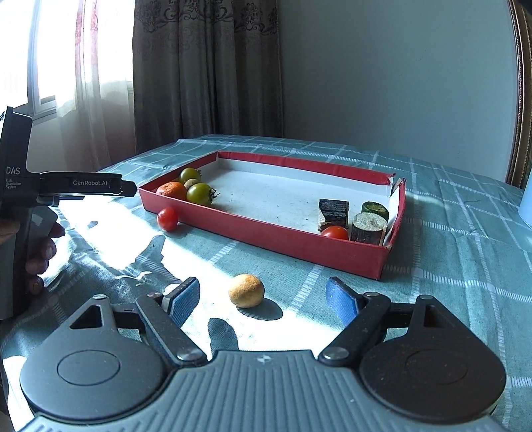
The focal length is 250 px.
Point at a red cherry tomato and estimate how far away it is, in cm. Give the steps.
Pixel: (167, 218)
Edge pixels: (162, 229), (173, 208)
Size in pixels = sqrt((173 - 162)^2 + (229 - 208)^2) = 24 px
Physical size ≈ 2.7 cm
Distance = focal length * physical size / size in pixels = 250 * 2.7 / 24 = 28.1 cm
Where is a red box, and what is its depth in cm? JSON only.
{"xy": [302, 177], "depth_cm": 38.7}
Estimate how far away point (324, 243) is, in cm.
20.3
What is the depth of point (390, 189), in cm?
32.6
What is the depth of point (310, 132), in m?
1.30
